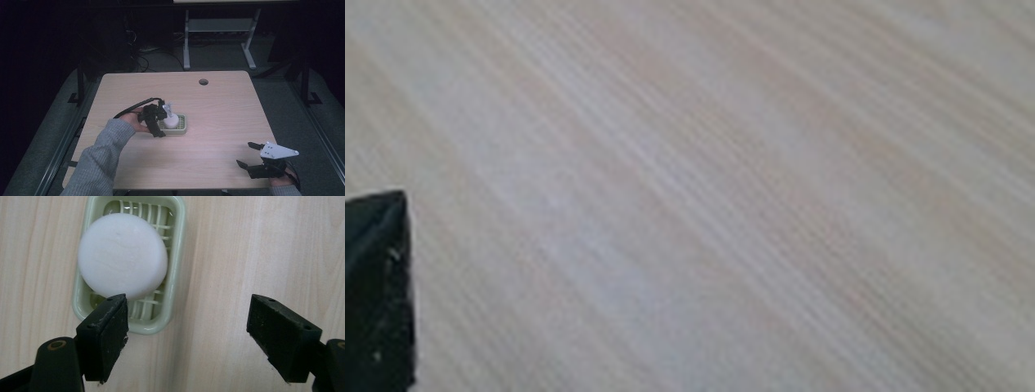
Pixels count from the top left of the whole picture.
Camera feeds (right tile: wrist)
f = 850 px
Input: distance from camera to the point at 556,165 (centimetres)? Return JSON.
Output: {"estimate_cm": 18.1}
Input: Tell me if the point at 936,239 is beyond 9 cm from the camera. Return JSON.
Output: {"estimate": true}
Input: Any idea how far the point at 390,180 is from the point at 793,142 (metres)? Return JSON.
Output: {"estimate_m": 0.089}
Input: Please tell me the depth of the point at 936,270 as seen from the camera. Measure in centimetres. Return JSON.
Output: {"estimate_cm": 17.6}
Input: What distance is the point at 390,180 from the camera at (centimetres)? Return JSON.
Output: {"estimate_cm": 17.4}
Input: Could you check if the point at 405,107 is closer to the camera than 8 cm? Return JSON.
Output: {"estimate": false}
